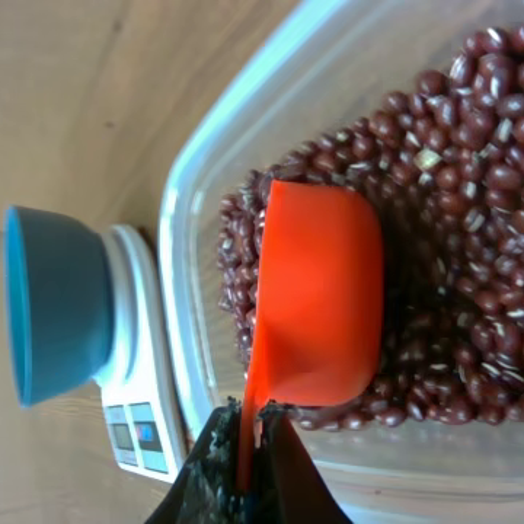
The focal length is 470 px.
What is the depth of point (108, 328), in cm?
36.6
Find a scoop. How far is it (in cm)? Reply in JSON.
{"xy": [320, 264], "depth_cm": 11.1}
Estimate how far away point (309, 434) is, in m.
0.164
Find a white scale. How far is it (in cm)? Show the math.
Pixel: (134, 379)
Edges: (109, 229), (150, 476)
Apparent size = sqrt((150 - 109)**2 + (476 - 229)**2) = 250 px
Real size ~ 20.8 cm
Distance = focal length * real size / apparent size = 470 * 20.8 / 250 = 39.1 cm
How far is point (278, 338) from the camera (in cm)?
10.8
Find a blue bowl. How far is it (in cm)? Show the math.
Pixel: (58, 304)
Edges: (51, 212), (67, 390)
Apparent size = sqrt((67 - 51)**2 + (390 - 212)**2) = 179 px
Real size ~ 13.9 cm
Distance = focal length * real size / apparent size = 470 * 13.9 / 179 = 36.5 cm
